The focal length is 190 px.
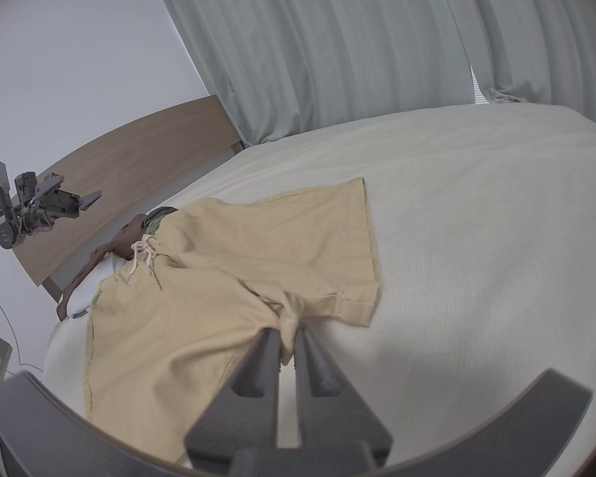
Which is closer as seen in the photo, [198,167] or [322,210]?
[322,210]

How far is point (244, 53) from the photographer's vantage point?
0.811 metres

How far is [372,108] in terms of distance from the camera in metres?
0.802

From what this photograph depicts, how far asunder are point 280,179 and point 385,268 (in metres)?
0.348

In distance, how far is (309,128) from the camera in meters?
1.032

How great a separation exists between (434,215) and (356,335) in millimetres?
146

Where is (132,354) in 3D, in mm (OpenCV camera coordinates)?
(-178, 131, 146)

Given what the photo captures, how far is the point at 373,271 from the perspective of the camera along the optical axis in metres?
0.143

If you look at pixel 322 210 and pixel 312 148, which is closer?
pixel 322 210

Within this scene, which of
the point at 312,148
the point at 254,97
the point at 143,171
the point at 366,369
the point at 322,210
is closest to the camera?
the point at 366,369

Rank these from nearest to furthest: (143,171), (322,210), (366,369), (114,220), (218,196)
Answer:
(366,369) → (322,210) → (218,196) → (114,220) → (143,171)

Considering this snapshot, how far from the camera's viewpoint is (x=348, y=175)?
0.320m

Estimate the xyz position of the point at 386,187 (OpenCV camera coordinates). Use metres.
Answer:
(0.124, -0.069, 0.247)

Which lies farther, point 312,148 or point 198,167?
point 198,167

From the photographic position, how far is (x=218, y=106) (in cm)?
107.7

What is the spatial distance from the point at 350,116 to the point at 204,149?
90.2cm

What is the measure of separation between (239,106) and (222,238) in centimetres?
128.5

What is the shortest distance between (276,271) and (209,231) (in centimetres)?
17.2

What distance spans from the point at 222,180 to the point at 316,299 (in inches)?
27.46

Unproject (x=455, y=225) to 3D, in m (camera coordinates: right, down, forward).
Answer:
(0.151, -0.010, 0.152)

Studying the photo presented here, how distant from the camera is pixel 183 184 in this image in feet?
3.227

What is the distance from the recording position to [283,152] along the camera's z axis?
701 mm

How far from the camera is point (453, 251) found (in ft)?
0.437
